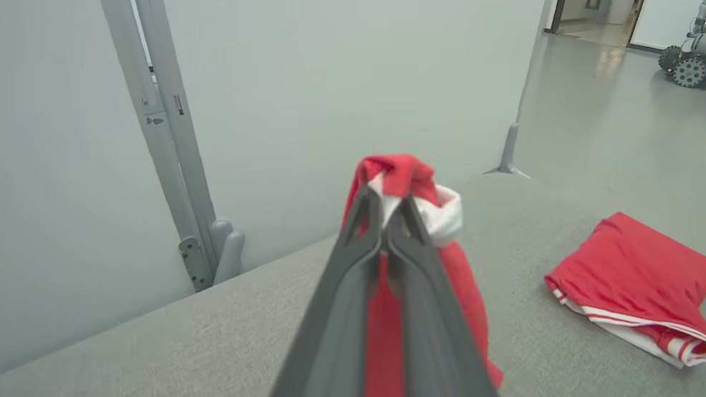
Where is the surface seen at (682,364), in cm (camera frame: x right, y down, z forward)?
(31.7, 16.2, 31.7)

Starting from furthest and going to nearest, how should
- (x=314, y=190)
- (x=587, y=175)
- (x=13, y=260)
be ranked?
(x=587, y=175), (x=314, y=190), (x=13, y=260)

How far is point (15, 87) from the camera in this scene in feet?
1.451

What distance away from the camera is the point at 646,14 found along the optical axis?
294.1cm

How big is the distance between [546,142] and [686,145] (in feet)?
2.298

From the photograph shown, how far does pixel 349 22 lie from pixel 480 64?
42.7cm

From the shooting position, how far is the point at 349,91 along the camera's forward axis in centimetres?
72.5

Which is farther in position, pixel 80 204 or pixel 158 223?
pixel 158 223

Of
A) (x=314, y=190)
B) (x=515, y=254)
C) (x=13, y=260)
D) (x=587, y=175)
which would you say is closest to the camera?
(x=515, y=254)

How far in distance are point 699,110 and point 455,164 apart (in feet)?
6.636

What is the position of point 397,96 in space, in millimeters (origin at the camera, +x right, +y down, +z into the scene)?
(105, -240, 799)

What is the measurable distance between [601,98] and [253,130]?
2.371m

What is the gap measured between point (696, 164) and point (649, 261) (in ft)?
5.187

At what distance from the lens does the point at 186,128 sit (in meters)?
0.594

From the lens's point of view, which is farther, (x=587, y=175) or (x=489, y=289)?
(x=587, y=175)

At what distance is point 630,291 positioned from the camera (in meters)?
0.365

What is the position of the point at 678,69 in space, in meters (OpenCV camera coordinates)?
(2.370, -0.932, 2.279)

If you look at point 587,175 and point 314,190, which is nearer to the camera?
point 314,190

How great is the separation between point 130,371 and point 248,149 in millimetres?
422

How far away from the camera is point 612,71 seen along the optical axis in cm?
257.2

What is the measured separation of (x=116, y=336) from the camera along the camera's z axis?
375 millimetres

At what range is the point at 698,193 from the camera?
1.249 metres

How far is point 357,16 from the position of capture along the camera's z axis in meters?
0.650
